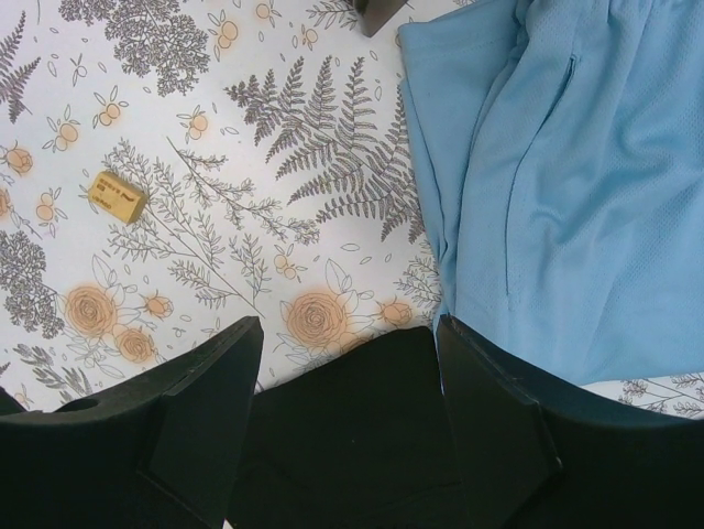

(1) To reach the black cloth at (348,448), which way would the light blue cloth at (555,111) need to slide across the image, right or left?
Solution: left
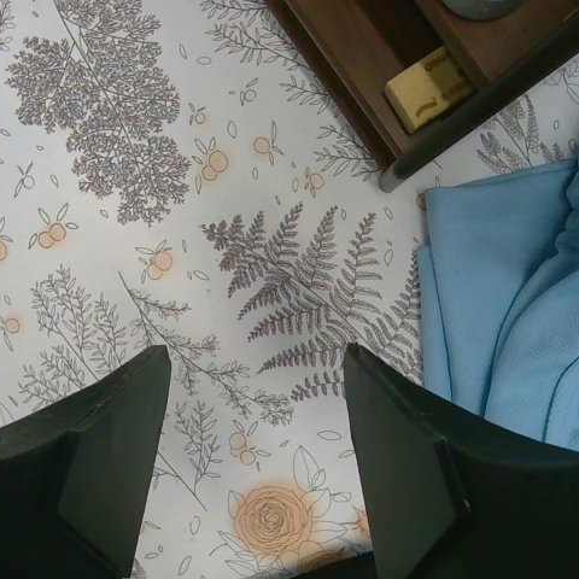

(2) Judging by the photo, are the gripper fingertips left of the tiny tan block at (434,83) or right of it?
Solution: left
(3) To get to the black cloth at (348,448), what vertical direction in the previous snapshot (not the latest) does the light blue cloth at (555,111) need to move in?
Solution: down
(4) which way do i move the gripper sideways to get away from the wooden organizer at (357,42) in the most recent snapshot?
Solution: left
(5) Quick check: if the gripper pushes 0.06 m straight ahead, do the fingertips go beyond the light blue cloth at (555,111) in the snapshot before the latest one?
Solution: no
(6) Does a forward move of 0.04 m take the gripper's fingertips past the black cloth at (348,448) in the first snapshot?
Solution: yes
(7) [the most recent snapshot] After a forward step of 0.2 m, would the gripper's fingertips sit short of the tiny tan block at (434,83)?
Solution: no
